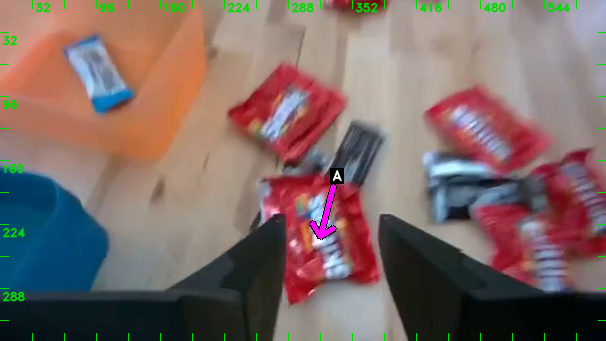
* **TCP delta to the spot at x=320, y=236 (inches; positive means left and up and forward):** 0.0, -2.0, 3.1
